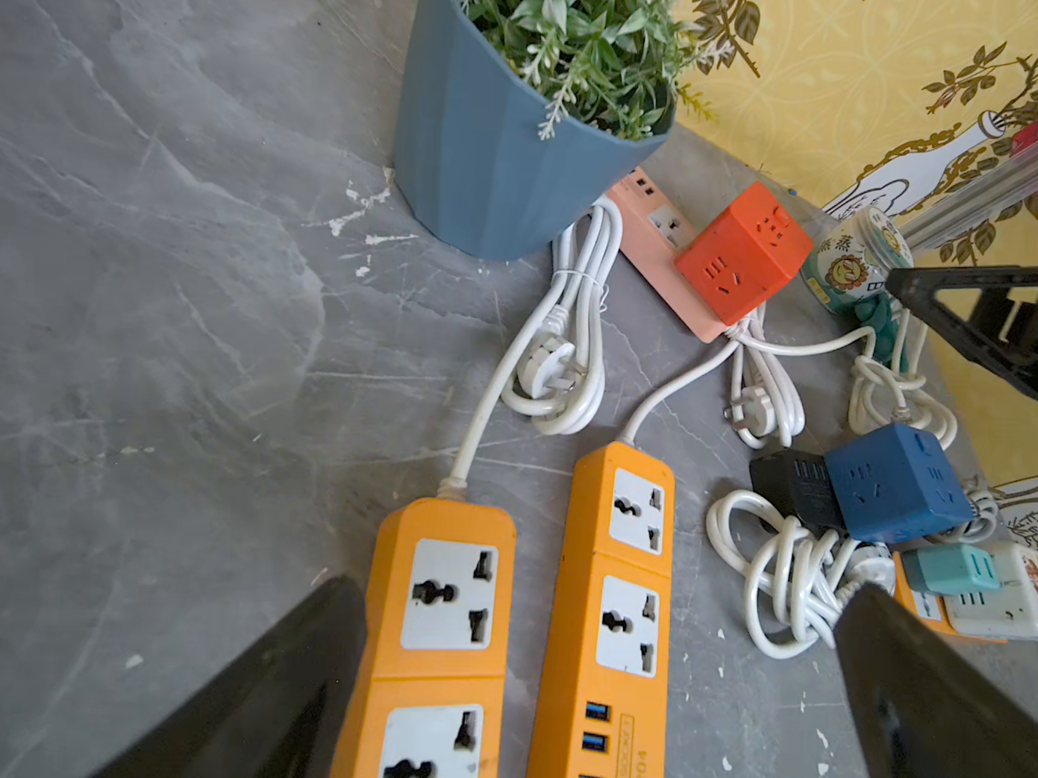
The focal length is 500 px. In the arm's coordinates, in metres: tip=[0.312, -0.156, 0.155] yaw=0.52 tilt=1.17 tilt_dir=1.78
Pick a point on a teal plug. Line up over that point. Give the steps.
Teal plug: pixel (944, 568)
Going straight down, the gripper lands at: (403, 646)
Gap right in the image ≈ 0.364 m
Gap up in the image ≈ 0.056 m
Image right, in the arm's axes = (cos(yaw), sin(yaw)) = (cos(0.52), sin(0.52)) = (0.868, 0.497)
Image up, in the arm's axes = (-sin(yaw), cos(yaw)) = (-0.497, 0.868)
Move = gap right × image right + gap up × image up = 0.364 × (0.868, 0.497) + 0.056 × (-0.497, 0.868) = (0.288, 0.230) m
Target = tip + move = (0.312, -0.156) + (0.288, 0.230) = (0.600, 0.074) m
Length of the move = √(0.288² + 0.230²) = 0.369 m
Lined up before the move (within 0.02 m)? 0.369 ≥ 0.02, so no
